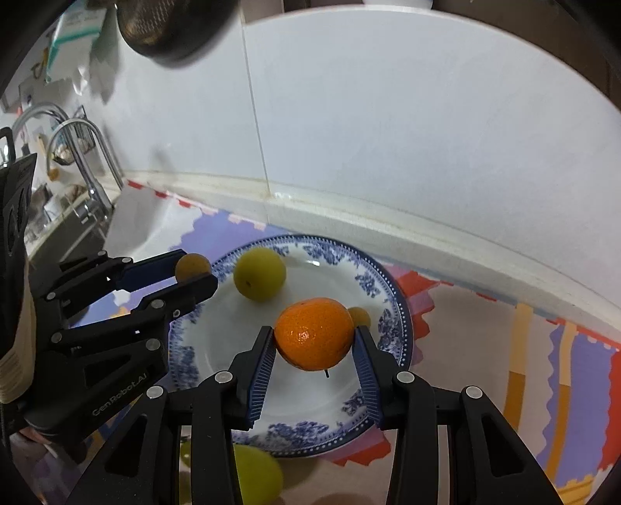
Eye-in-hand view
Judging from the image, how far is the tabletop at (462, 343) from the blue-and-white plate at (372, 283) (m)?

0.106 metres

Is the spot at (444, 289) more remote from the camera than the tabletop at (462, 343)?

yep

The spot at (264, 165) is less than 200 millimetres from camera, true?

nope

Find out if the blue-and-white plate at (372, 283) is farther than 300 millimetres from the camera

nope

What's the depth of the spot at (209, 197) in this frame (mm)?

314 millimetres

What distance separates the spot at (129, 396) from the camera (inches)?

2.5 inches

